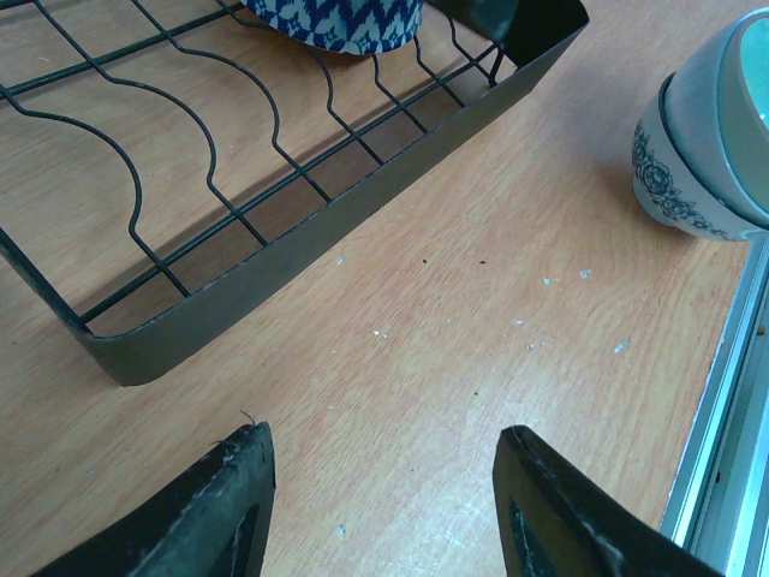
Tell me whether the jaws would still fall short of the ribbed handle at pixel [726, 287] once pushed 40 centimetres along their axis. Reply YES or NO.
I can't see the ribbed handle here.
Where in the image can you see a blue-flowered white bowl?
[667, 192]
